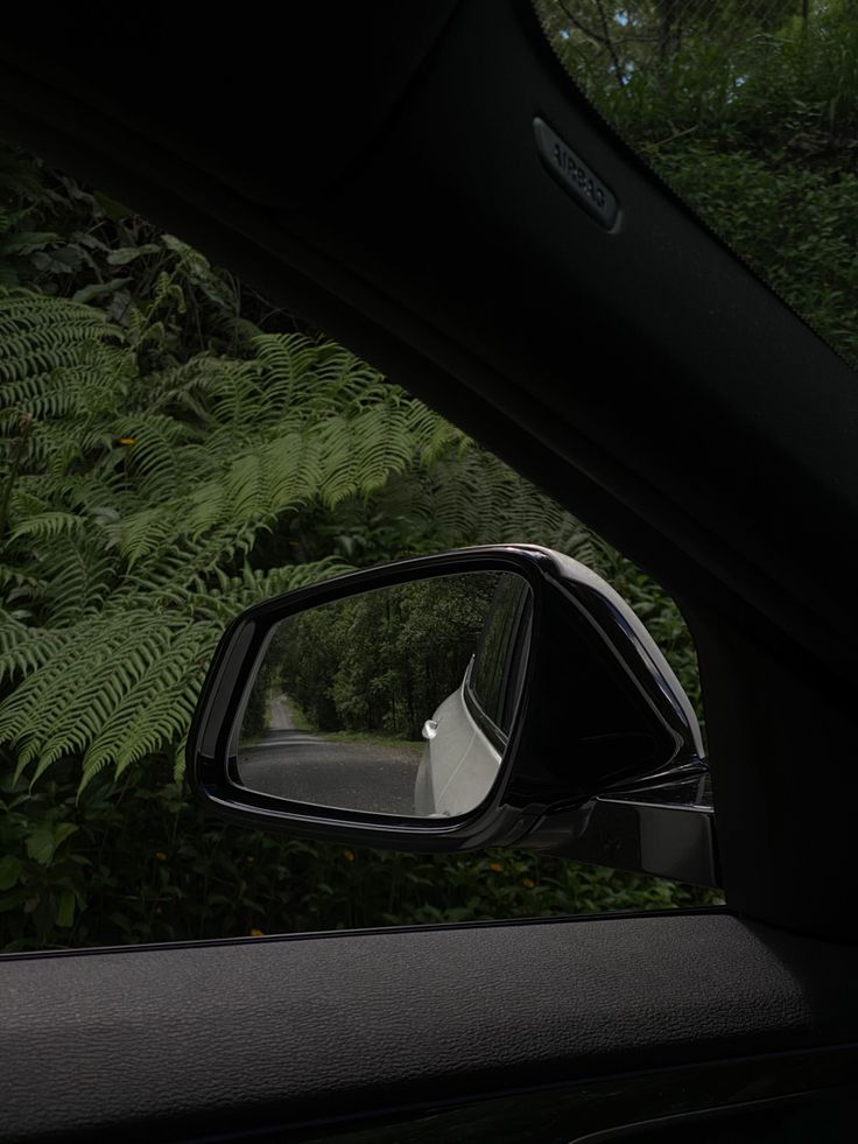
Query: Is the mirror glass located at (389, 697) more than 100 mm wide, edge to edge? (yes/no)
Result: Yes.
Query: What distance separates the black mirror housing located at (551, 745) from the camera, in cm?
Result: 77 cm.
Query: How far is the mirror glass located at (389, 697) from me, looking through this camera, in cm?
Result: 83 cm.
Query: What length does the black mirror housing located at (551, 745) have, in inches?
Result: 9 in.
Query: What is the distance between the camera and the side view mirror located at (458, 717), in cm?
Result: 83 cm.
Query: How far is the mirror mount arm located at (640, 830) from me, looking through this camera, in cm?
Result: 82 cm.
